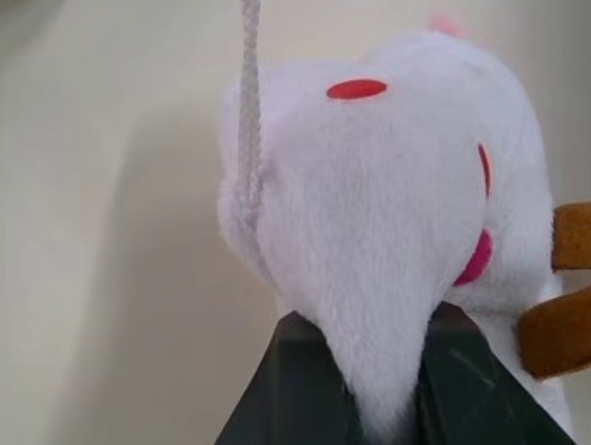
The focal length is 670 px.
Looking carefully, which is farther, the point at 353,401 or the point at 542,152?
the point at 542,152

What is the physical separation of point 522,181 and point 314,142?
0.041 m

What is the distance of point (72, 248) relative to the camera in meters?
0.118

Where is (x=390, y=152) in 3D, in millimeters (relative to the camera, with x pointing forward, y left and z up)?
(80, -11, 8)

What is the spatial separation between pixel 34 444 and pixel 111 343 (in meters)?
0.019

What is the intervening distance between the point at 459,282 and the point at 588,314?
18 millimetres

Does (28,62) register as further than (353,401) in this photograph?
Yes

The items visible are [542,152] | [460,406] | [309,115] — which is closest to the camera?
[460,406]

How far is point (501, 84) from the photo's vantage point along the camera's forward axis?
0.113m

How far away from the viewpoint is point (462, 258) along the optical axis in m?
0.082

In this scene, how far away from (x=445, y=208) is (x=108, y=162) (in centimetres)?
7.0

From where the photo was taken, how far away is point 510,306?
10.0 centimetres

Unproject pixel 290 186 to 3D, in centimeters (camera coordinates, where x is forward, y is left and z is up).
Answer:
(7.8, 0.1, 0.4)

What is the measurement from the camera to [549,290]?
107 mm

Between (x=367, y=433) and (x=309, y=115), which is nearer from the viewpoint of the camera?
(x=367, y=433)

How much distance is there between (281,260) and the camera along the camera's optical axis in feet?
0.252

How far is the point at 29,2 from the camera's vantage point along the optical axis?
0.449 ft

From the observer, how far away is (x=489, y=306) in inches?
3.86

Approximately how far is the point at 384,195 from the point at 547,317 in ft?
0.121

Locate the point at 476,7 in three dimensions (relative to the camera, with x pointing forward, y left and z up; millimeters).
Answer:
(146, -39, 46)

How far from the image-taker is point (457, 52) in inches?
4.62

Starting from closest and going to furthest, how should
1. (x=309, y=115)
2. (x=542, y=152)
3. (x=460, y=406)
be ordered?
(x=460, y=406), (x=309, y=115), (x=542, y=152)
